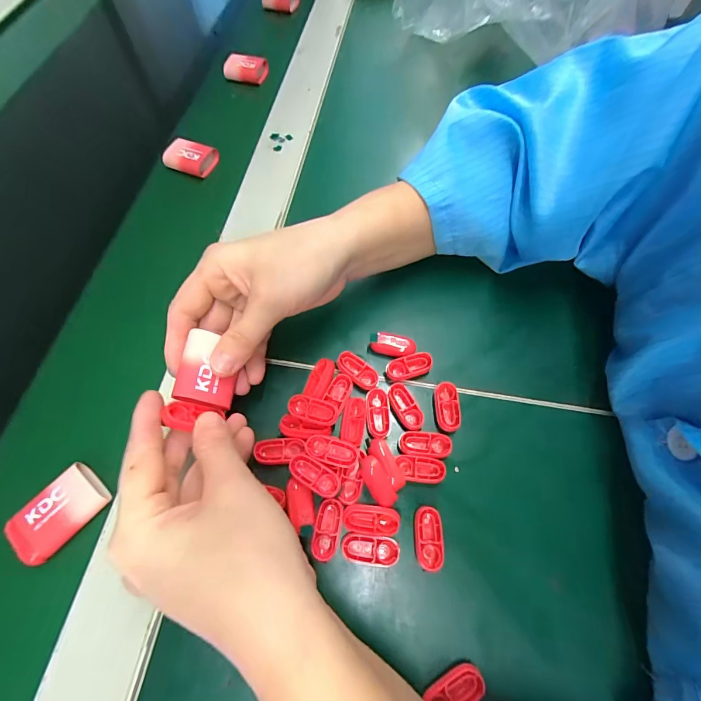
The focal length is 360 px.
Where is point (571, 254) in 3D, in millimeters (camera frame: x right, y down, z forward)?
(154, -67, 254)

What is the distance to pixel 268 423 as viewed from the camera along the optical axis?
262mm

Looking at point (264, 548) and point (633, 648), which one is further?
point (633, 648)

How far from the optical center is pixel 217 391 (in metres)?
0.215

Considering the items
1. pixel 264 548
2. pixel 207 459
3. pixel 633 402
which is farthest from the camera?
pixel 633 402

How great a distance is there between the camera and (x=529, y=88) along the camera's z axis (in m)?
0.252

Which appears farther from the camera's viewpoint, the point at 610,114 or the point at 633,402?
the point at 633,402

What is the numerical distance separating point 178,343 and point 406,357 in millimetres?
152

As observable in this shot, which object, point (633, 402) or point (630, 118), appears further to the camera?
point (633, 402)

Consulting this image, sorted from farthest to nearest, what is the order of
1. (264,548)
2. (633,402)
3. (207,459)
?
(633,402) > (207,459) > (264,548)

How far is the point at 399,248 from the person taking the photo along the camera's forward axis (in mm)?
258

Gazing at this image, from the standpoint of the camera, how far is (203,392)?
0.209m

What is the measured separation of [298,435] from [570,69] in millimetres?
302

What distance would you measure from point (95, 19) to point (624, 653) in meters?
1.024

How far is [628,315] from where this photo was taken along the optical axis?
0.254 m

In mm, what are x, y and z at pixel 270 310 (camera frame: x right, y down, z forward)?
(-46, -23, 207)

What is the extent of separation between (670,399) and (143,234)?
702 mm

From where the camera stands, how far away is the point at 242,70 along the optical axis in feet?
1.380

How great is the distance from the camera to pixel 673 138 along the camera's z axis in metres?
0.188

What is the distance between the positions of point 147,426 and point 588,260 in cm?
31.1

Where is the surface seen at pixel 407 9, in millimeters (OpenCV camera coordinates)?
(67, -402, 430)

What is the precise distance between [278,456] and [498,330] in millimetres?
192

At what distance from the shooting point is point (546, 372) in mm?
277
